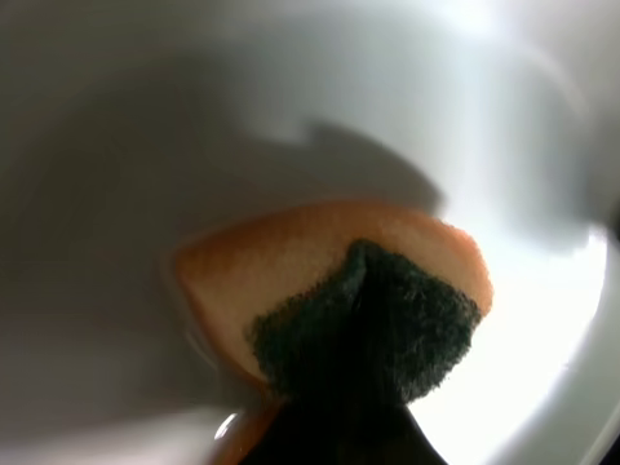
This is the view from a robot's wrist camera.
I need to know which of the surface at column 537, row 224 and the surface at column 256, row 41 is farther from the camera. -> The surface at column 537, row 224
Camera-to-surface at column 286, row 377 range? No need to be exact. -> 8 centimetres
Which one is closer to the lens, the surface at column 98, row 258 or the surface at column 556, row 142, in this image? -> The surface at column 98, row 258
distance the surface at column 98, row 258 and the surface at column 286, row 377
No need to be exact. -> 4 centimetres
Could you estimate how far the surface at column 137, row 206 is from the camera? No need to be exact. -> 7 centimetres
